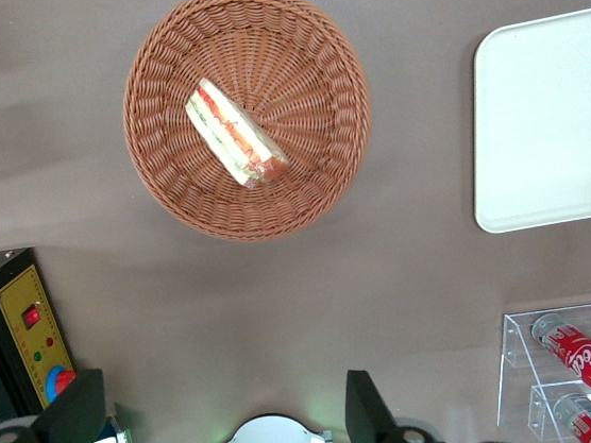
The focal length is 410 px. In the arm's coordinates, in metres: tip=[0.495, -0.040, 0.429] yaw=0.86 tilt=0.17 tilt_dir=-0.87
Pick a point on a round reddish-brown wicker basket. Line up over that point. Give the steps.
Round reddish-brown wicker basket: pixel (161, 171)
Where the gripper would land: (256, 179)
Gap right in the picture ~ -0.123 m
Gap up in the picture ~ 0.018 m
Picture right, in the arm's axes = (cos(yaw), sin(yaw)) = (cos(0.86), sin(0.86)) = (0.652, 0.758)
Picture up, in the arm's axes = (-sin(yaw), cos(yaw)) = (-0.758, 0.652)
Move = gap right * picture right + gap up * picture up = -0.123 * (0.652, 0.758) + 0.018 * (-0.758, 0.652) = (-0.094, -0.081) m
New position = tip + move = (0.495, -0.040) + (-0.094, -0.081) = (0.401, -0.121) m
Distance to move = sqrt((-0.094)**2 + (-0.081)**2) = 0.124 m
Already lined up (within 0.02 m)? 0.124 >= 0.02, so no
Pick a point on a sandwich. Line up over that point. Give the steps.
Sandwich: pixel (236, 135)
Where the gripper would land: (256, 179)
Gap right in the picture ~ -0.019 m
Gap up in the picture ~ 0.068 m
Picture right, in the arm's axes = (cos(yaw), sin(yaw)) = (cos(0.86), sin(0.86)) = (0.652, 0.758)
Picture up, in the arm's axes = (-sin(yaw), cos(yaw)) = (-0.758, 0.652)
Move = gap right * picture right + gap up * picture up = -0.019 * (0.652, 0.758) + 0.068 * (-0.758, 0.652) = (-0.064, 0.030) m
New position = tip + move = (0.495, -0.040) + (-0.064, 0.030) = (0.431, -0.010) m
Distance to move = sqrt((-0.064)**2 + 0.030**2) = 0.071 m
Already lined up (within 0.02 m)? 0.071 >= 0.02, so no
